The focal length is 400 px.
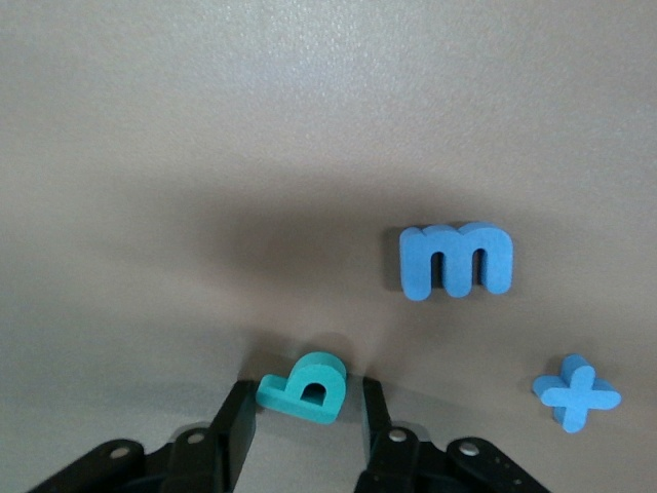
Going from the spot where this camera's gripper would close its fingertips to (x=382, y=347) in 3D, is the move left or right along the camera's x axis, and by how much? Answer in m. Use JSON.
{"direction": "right", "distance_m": 0.029}

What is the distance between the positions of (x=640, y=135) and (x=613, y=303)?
5.9cm

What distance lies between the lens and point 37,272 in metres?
0.139

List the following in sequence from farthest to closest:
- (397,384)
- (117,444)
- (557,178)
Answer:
(397,384) > (557,178) > (117,444)

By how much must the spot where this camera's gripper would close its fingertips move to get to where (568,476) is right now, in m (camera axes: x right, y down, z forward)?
(0.111, 0.033, 0.004)

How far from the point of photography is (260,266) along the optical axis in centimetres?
13.9

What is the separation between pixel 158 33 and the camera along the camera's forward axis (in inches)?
4.56

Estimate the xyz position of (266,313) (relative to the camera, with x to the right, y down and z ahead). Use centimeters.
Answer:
(-2.4, 2.3, 14.4)

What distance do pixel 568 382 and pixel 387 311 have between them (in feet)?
0.238

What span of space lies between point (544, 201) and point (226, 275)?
0.111 metres

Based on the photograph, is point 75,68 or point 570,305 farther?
point 570,305

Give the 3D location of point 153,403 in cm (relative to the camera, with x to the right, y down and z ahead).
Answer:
(-7.0, 6.0, 15.6)

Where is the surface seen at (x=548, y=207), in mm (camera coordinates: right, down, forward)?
(73, -14, 132)

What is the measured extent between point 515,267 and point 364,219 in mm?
56

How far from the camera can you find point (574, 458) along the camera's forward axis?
0.165m

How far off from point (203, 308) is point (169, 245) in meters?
0.025

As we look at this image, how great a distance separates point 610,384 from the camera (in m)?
0.150

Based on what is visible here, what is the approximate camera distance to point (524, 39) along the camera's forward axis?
0.117 meters

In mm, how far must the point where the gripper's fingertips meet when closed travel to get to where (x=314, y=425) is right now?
10

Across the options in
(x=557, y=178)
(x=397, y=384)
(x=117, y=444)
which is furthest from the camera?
(x=397, y=384)

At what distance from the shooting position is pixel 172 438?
0.529ft

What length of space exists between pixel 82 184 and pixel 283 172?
66 millimetres

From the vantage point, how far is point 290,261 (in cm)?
13.8

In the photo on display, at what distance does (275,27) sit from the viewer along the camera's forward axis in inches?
4.55

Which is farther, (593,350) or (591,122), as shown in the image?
(593,350)

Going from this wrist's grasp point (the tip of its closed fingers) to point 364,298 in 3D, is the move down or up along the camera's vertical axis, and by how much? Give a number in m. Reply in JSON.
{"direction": "up", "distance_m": 0.045}

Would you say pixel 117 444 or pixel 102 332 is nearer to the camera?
pixel 117 444
